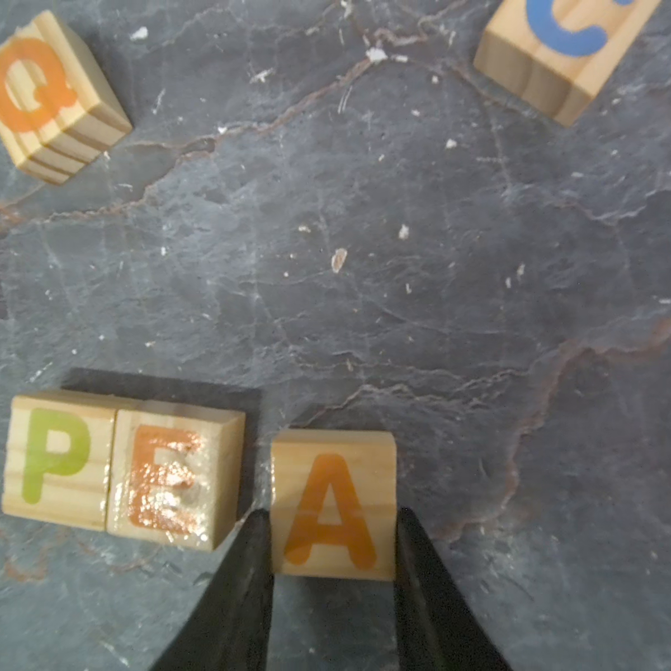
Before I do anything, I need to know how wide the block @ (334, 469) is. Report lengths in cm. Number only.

2.8

